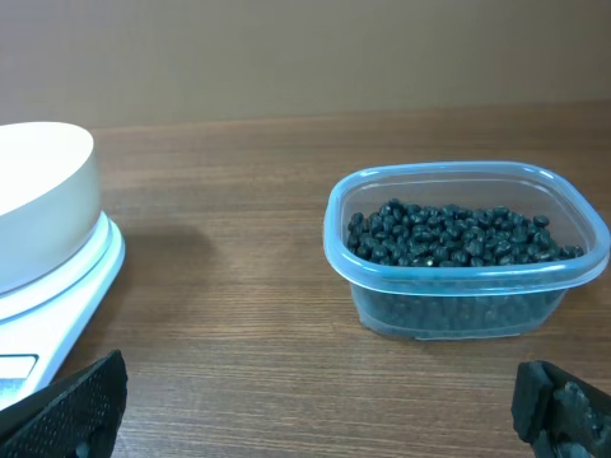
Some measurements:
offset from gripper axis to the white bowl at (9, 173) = 26.9 cm to the left, 3.0 cm down
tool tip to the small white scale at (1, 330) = 27.5 cm
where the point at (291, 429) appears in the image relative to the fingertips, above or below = below
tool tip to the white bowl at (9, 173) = 37.4 cm
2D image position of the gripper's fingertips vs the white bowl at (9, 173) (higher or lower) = lower
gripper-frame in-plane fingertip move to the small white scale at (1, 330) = 21.3 cm to the left, 10.0 cm down
